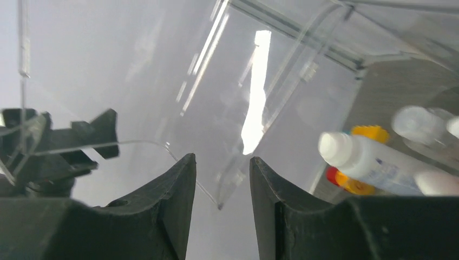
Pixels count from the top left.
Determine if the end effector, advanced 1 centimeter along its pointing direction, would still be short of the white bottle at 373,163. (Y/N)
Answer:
Y.
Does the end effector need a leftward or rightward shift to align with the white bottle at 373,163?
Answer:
Hmm, right.
